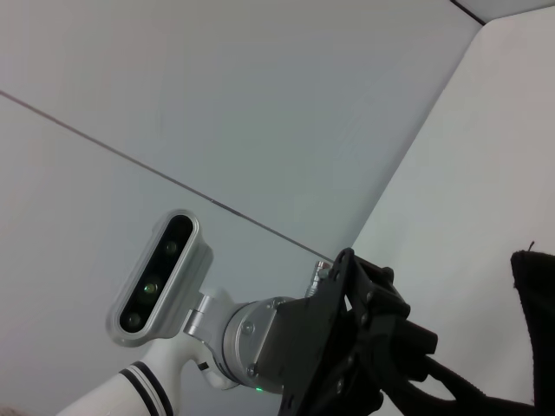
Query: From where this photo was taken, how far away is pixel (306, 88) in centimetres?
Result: 75.2 centimetres.
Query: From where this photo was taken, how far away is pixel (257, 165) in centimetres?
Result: 76.0 centimetres.
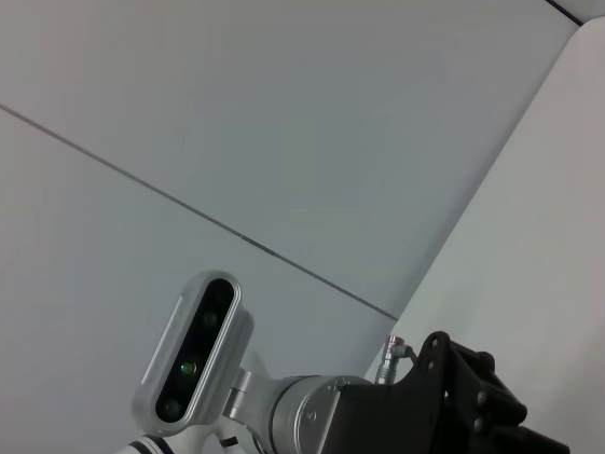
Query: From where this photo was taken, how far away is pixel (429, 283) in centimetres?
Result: 76.3 centimetres.
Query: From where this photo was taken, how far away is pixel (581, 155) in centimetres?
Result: 62.9 centimetres.
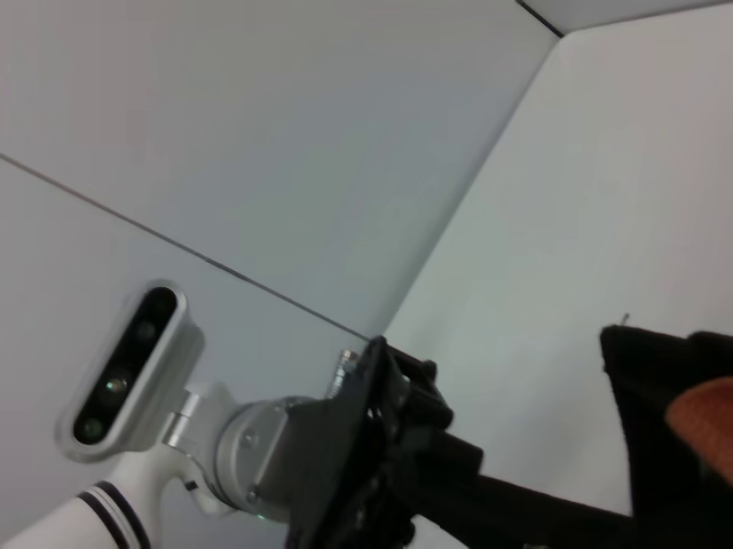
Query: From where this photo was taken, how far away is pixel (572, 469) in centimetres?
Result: 46.3 centimetres.
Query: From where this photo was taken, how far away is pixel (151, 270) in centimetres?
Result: 72.4 centimetres.
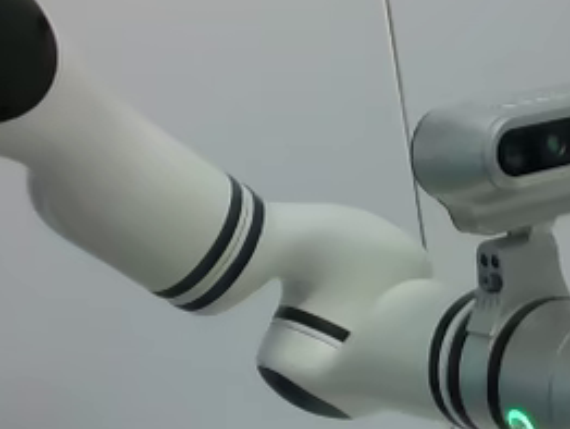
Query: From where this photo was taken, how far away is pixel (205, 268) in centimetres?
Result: 56.6 centimetres.
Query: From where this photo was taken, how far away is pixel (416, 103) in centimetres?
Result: 87.6 centimetres.
